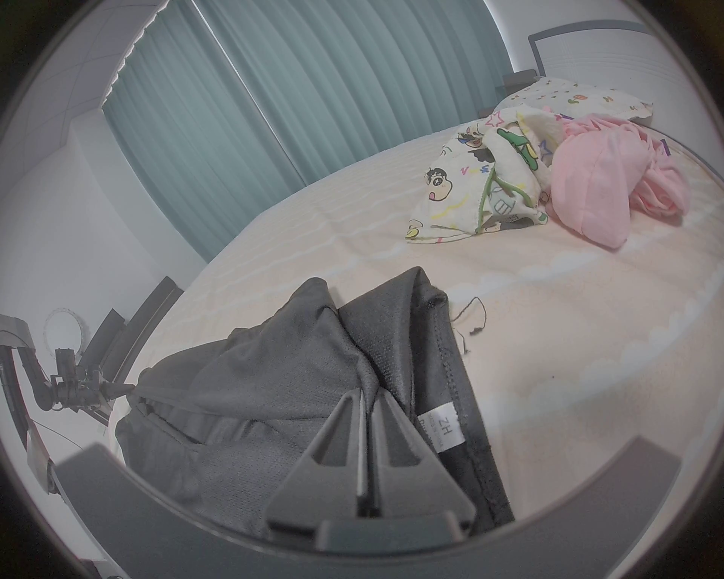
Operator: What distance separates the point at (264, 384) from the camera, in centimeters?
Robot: About 12.5 centimeters.
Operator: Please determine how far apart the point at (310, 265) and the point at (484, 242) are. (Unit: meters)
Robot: About 0.200 meters.
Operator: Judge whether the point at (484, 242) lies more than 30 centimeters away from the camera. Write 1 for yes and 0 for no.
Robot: 0
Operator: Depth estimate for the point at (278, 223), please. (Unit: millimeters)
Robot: About 573 millimeters.
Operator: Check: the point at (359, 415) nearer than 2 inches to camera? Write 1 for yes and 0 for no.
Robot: 0
